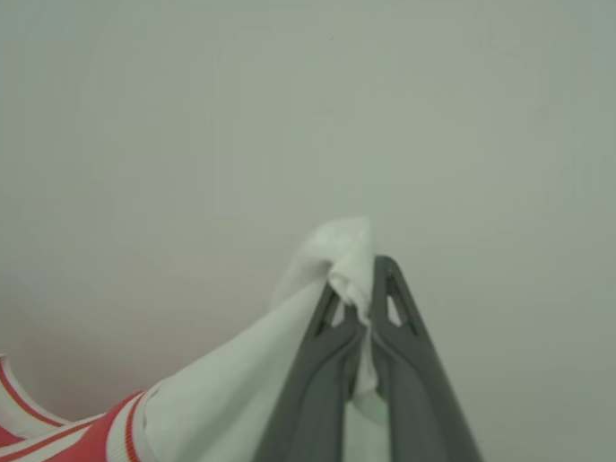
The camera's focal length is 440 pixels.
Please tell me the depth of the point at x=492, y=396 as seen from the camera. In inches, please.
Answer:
The point at x=492, y=396 sits about 11.4 inches away.
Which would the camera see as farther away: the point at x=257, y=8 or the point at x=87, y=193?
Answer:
The point at x=87, y=193 is the more distant one.
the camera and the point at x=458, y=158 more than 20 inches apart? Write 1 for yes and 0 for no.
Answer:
0
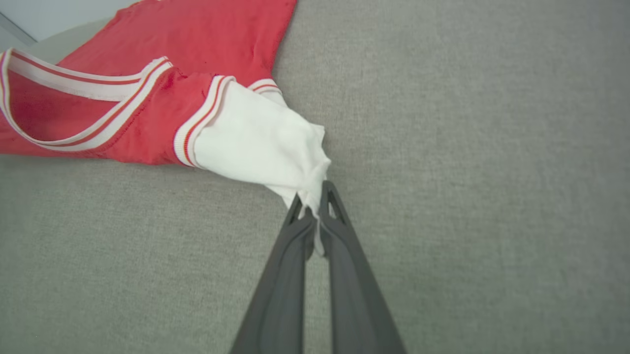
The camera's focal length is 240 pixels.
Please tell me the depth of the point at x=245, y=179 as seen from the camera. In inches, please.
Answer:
The point at x=245, y=179 sits about 5.7 inches away.
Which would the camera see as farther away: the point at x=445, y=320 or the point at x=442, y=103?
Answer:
The point at x=442, y=103 is the more distant one.
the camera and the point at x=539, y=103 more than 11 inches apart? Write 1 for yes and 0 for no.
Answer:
0
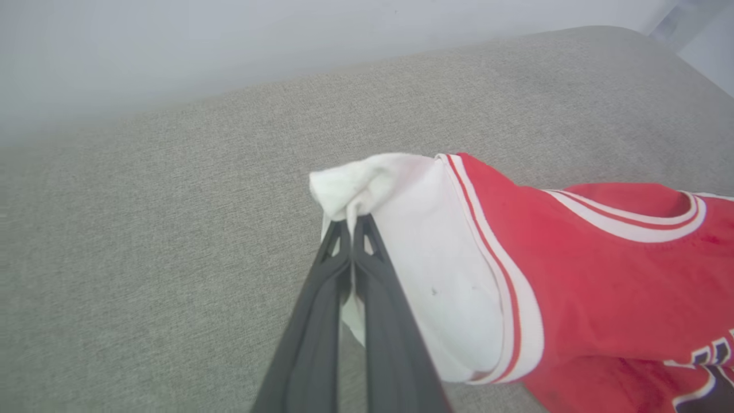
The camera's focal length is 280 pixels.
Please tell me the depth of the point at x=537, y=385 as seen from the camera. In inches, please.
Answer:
The point at x=537, y=385 sits about 6.5 inches away.
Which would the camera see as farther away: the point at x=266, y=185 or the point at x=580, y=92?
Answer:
The point at x=580, y=92 is the more distant one.
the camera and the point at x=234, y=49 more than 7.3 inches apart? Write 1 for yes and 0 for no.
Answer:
1
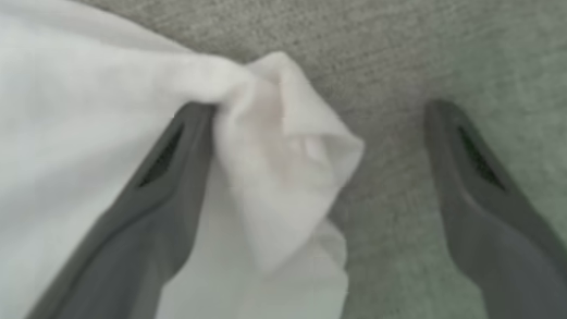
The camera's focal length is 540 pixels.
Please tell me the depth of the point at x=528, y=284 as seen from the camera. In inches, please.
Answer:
The point at x=528, y=284 sits about 2.8 inches away.
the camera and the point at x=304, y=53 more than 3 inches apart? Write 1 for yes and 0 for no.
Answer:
1
